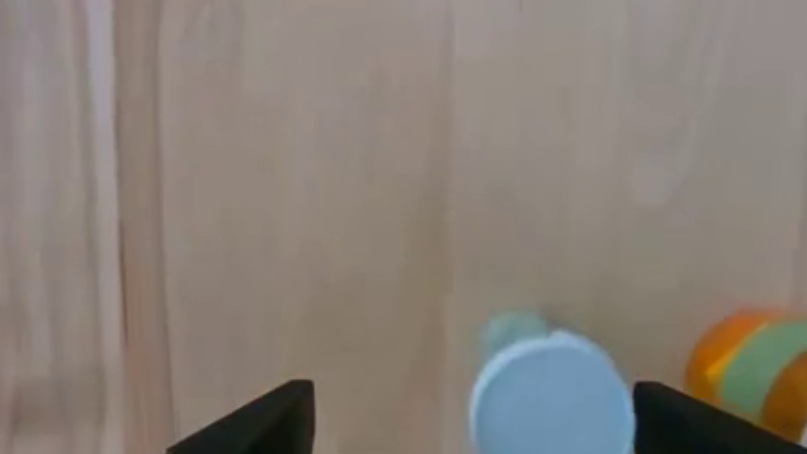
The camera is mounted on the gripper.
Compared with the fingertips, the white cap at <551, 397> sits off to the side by 10 millimeters to the right.
